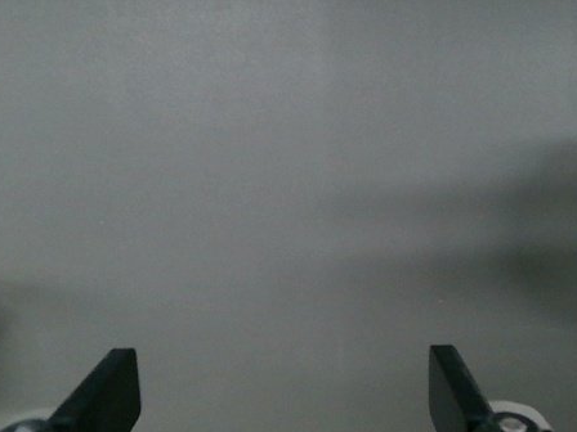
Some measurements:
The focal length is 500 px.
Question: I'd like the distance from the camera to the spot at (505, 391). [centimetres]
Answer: 54.7 centimetres

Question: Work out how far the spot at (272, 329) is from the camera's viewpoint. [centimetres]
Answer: 55.0 centimetres

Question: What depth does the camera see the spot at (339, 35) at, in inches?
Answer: 18.5 inches

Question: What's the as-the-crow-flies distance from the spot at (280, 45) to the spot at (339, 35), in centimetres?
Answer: 5.8 centimetres

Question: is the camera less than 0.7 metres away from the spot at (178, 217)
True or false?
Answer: True

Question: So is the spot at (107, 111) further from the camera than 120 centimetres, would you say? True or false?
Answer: False

